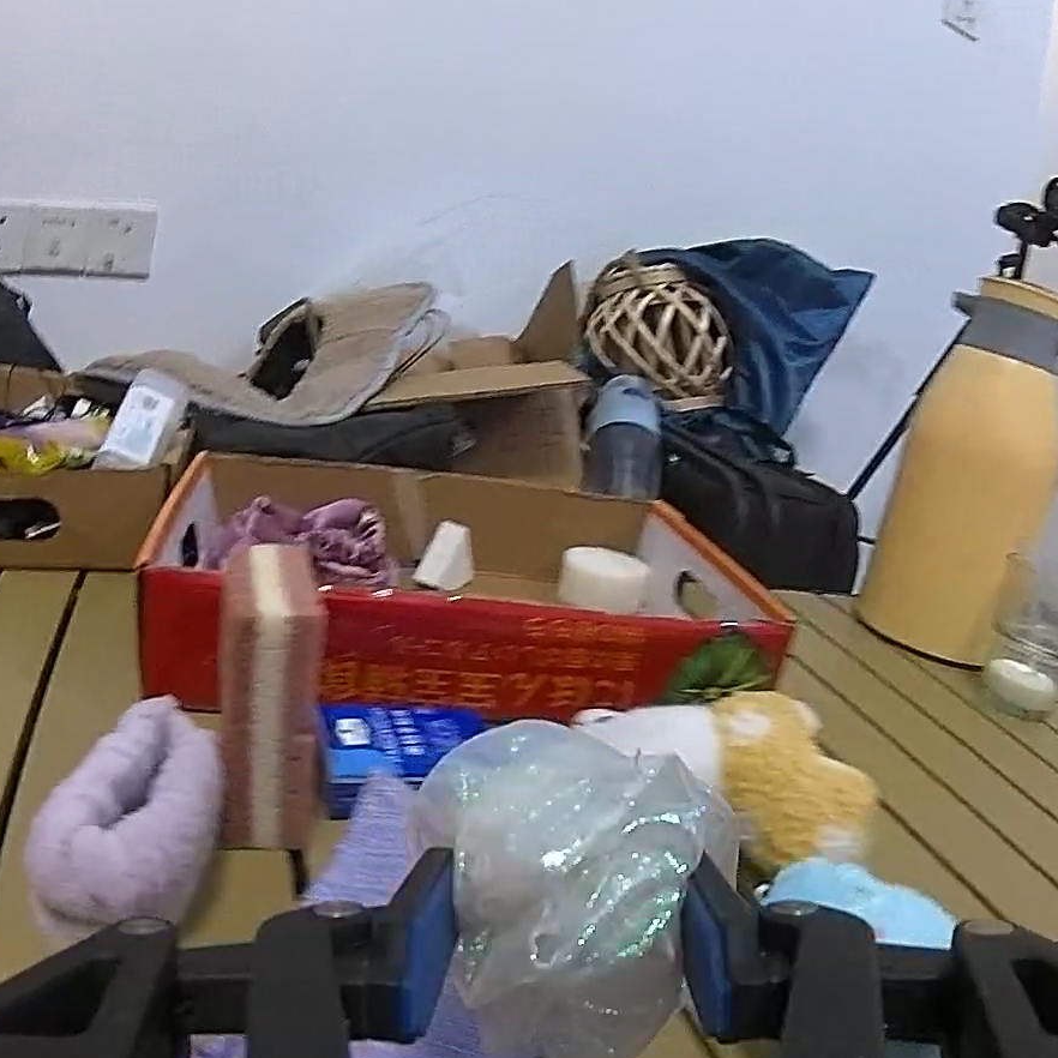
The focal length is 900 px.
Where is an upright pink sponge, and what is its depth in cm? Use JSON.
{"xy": [274, 686], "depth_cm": 29.0}
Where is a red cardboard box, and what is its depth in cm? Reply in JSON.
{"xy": [460, 662], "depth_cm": 40.8}
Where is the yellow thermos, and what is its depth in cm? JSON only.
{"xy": [987, 470], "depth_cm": 61.4}
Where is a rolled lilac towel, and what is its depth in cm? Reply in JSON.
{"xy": [124, 818], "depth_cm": 23.7}
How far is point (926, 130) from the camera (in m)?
1.209
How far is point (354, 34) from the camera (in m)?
0.895
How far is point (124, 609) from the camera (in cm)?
47.5
